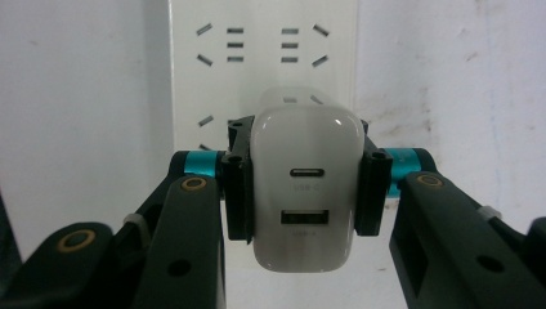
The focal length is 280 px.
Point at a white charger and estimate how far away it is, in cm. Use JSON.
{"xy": [308, 133], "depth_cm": 7.7}
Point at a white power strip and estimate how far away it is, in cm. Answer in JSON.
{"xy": [256, 45], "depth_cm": 12.9}
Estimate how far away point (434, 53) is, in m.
0.157
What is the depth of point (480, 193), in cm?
17.0
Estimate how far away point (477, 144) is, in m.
0.165
